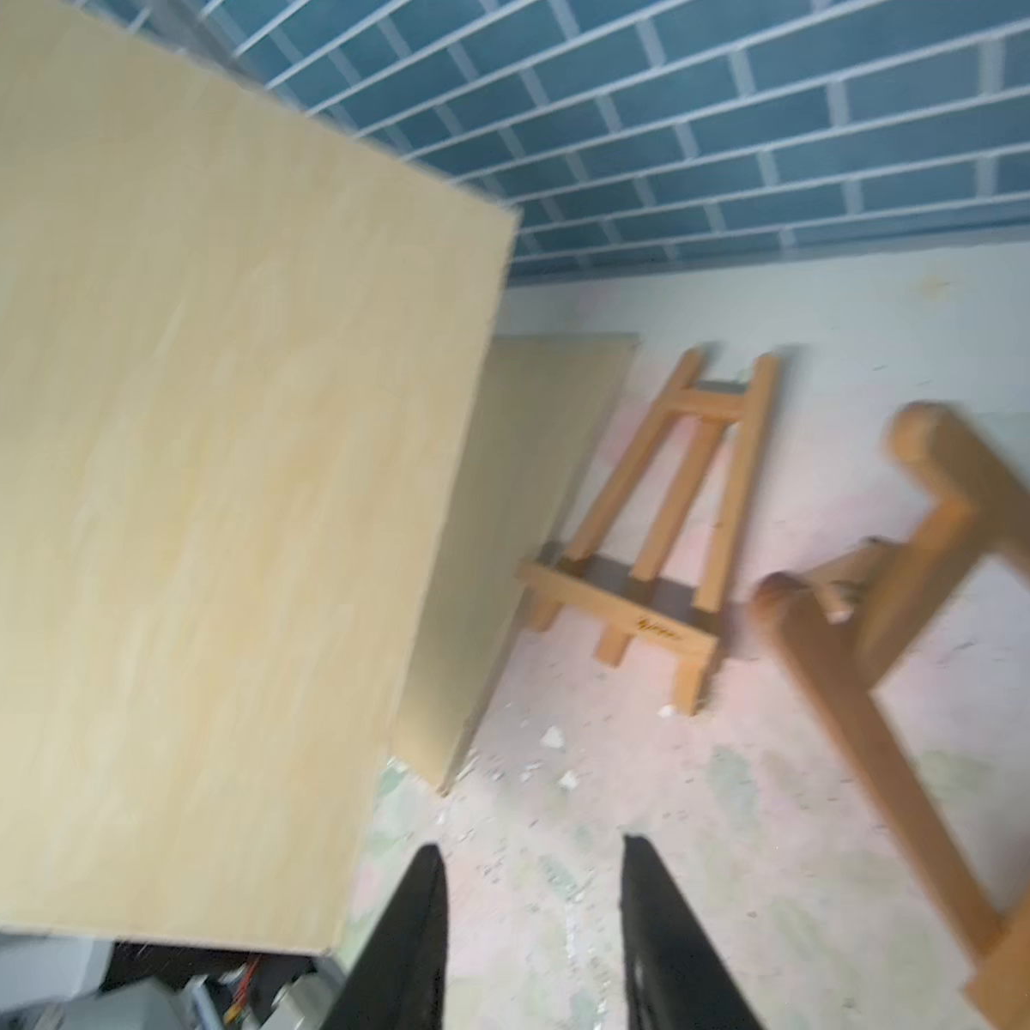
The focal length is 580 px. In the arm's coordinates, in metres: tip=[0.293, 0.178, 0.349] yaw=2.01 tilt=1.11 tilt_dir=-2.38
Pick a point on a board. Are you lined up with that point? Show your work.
Board: at (56, 713)
Going straight down, the gripper lands at: (836, 904)
Offset right in the image: about -0.283 m
Offset up in the image: about 0.069 m
Image right, in the arm's axes = (cos(yaw), sin(yaw)) = (cos(2.01), sin(2.01)) = (-0.425, 0.905)
Image up, in the arm's axes = (-sin(yaw), cos(yaw)) = (-0.905, -0.425)
Move = offset right * image right + offset up * image up = -0.283 * (-0.425, 0.905) + 0.069 * (-0.905, -0.425) = (0.058, -0.285) m
New position = tip + move = (0.293, 0.178) + (0.058, -0.285) = (0.351, -0.107) m
Distance to move = sqrt(0.058^2 + (-0.285)^2) = 0.291 m
Lined up (within 0.02 m)? 0.291 >= 0.02, so no
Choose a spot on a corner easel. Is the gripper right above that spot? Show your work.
Corner easel: at (988, 517)
Going straight down, the gripper lands at: (836, 904)
Offset right in the image: about 0.100 m
Offset up in the image: about 0.098 m
Image right, in the arm's axes = (cos(yaw), sin(yaw)) = (cos(2.01), sin(2.01)) = (-0.425, 0.905)
Image up, in the arm's axes = (-sin(yaw), cos(yaw)) = (-0.905, -0.425)
Move = offset right * image right + offset up * image up = 0.100 * (-0.425, 0.905) + 0.098 * (-0.905, -0.425) = (-0.131, 0.049) m
New position = tip + move = (0.293, 0.178) + (-0.131, 0.049) = (0.162, 0.227) m
Distance to move = sqrt((-0.131)^2 + 0.049^2) = 0.140 m
Lined up (within 0.02 m)? 0.140 >= 0.02, so no
